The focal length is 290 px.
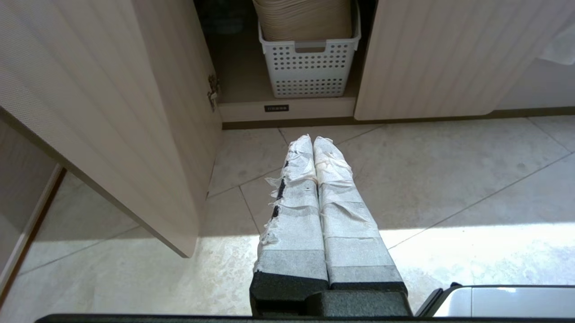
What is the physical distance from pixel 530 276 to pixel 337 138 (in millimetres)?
587

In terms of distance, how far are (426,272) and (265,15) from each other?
730 mm

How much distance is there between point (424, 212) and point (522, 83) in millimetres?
450

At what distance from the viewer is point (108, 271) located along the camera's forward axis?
71.1 centimetres

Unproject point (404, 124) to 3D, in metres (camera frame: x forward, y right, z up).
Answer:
(0.923, 0.374, 0.134)

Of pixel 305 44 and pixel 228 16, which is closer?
pixel 305 44

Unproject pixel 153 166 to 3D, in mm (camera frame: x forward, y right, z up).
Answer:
(501, -233, -1)

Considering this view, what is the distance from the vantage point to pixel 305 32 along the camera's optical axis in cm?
73.8

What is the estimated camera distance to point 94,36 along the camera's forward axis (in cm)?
36.6

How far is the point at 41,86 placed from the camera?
29.2 centimetres

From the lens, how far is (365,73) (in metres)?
0.73

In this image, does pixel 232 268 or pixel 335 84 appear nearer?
pixel 232 268

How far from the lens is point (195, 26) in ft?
2.23

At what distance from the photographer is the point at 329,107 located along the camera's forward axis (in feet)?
2.83

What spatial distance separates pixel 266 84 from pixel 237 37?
291mm

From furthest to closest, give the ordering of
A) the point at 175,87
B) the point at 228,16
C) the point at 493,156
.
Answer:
the point at 228,16 > the point at 493,156 > the point at 175,87

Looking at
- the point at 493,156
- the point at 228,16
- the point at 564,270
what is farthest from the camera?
the point at 228,16

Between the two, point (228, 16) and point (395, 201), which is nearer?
point (395, 201)

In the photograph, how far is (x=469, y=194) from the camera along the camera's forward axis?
779 millimetres

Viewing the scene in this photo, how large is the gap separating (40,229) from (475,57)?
3.966 feet

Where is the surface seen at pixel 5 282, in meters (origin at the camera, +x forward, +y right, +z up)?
(0.693, -0.681, -0.283)

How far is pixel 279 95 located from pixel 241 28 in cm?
40.2

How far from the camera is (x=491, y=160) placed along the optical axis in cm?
83.4
